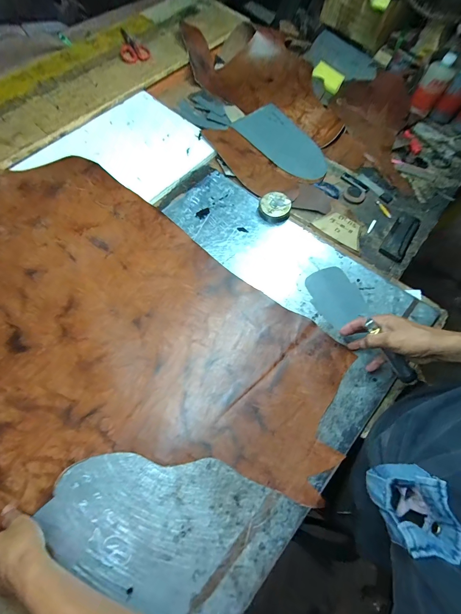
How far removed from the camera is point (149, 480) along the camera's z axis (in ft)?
1.499

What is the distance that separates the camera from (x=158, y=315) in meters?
0.568

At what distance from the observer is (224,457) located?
1.545 feet

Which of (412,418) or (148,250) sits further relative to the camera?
(148,250)

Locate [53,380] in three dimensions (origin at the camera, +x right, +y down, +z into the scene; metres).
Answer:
(-0.330, 0.137, 0.517)

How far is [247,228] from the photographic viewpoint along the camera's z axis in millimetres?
670

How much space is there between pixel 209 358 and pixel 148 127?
66.3cm

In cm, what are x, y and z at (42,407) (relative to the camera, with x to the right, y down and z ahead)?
(-33.8, 18.1, 49.8)

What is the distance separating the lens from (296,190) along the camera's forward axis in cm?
72.7

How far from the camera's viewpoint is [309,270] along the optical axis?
619 mm

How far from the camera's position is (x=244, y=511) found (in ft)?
1.446

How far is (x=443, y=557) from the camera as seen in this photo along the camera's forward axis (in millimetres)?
218

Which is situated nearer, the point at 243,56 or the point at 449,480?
the point at 449,480

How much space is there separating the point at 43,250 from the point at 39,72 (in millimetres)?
584

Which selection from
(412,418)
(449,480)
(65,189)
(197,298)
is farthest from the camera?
(65,189)

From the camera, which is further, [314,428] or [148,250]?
[148,250]

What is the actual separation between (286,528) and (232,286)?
0.430 meters

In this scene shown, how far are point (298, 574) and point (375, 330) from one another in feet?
4.245

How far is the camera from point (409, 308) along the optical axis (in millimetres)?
562

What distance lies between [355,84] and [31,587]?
1.393 m

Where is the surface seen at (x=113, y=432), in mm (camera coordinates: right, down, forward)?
(-204, 219, 484)

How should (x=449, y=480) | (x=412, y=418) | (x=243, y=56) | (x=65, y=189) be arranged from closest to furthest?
(x=449, y=480) → (x=412, y=418) → (x=65, y=189) → (x=243, y=56)

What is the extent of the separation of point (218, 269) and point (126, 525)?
48.1cm
